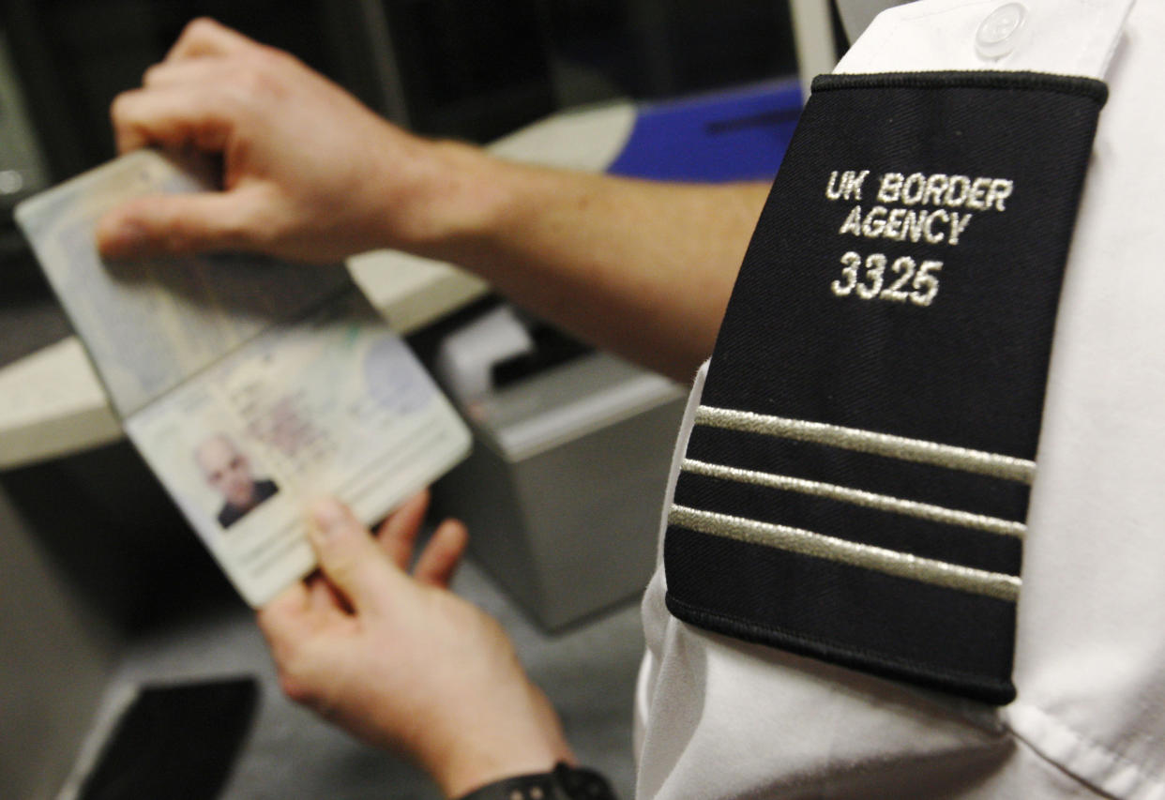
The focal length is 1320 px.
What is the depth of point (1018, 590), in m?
0.24
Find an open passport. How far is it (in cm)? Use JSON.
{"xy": [244, 377], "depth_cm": 42.7}
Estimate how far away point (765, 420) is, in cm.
25.5
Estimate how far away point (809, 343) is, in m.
0.25
